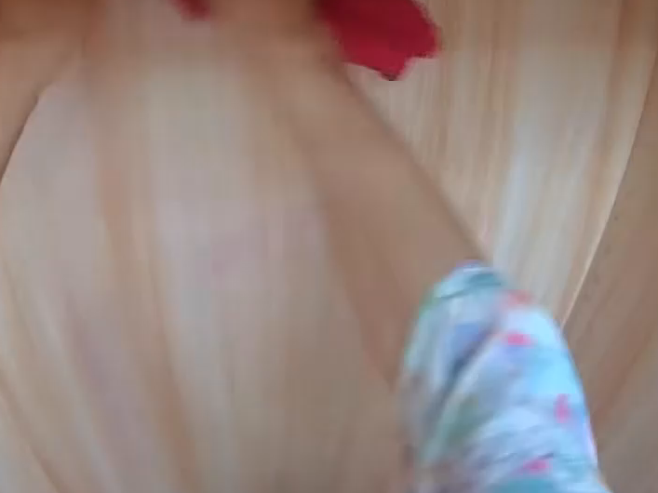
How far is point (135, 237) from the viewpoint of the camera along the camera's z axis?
467 millimetres

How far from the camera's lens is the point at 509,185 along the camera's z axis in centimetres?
53.3

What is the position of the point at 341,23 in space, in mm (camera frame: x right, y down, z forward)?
(11, -142, 351)

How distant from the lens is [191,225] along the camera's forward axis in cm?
47.2

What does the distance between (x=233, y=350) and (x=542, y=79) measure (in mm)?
400

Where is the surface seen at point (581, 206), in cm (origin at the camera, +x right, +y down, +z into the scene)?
(27.5, -2.9, 58.1)

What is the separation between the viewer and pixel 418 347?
0.253 metres

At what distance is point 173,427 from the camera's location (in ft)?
2.180

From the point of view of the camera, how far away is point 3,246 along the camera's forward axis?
0.443 meters

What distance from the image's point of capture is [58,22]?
0.242 metres

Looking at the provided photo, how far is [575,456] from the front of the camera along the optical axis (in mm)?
215

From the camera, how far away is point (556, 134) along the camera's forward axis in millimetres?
510

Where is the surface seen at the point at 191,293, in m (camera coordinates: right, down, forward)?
(-0.126, 0.045, 0.526)
